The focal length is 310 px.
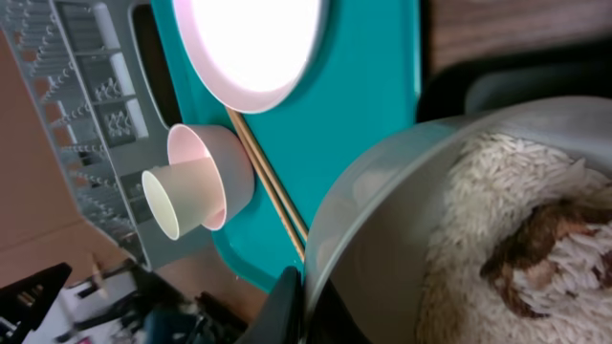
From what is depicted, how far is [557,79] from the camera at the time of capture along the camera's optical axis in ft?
0.46

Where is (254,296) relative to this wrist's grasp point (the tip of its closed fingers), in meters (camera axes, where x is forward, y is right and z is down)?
(0.349, -0.069, 0.146)

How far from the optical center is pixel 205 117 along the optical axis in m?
0.38

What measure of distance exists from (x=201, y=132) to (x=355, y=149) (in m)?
0.16

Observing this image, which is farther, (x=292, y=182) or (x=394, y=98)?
(x=292, y=182)

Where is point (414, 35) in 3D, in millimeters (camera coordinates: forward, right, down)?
(168, 61, -74)

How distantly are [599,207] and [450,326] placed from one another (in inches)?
2.71

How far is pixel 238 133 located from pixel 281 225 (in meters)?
0.11

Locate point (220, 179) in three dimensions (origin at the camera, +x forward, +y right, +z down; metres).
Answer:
(0.289, -0.077, 0.008)

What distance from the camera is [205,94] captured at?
360 millimetres

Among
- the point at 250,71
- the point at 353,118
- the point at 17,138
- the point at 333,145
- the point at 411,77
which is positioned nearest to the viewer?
the point at 411,77

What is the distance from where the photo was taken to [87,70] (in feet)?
1.10

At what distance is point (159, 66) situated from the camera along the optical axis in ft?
1.26

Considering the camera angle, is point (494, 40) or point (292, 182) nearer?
point (494, 40)

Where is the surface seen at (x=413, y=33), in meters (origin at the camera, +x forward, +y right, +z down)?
(0.169, 0.060, -0.075)

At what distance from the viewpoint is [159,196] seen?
1.063 ft

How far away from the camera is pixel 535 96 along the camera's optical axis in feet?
0.48

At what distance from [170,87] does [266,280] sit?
0.27 m

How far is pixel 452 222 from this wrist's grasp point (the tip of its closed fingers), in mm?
66

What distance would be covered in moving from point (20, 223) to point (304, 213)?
800 mm

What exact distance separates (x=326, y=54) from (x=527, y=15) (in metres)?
0.12

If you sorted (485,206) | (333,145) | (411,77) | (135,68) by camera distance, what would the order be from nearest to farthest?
1. (485,206)
2. (411,77)
3. (333,145)
4. (135,68)

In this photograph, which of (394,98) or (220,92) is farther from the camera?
(220,92)

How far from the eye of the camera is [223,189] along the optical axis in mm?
292

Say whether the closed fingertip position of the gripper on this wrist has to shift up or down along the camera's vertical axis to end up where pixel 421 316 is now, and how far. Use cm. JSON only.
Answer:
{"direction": "down", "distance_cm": 2.6}

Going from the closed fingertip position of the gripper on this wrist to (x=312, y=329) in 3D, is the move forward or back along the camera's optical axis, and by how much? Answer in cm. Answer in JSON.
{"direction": "back", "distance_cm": 3.1}

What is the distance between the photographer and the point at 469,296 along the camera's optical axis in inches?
4.70
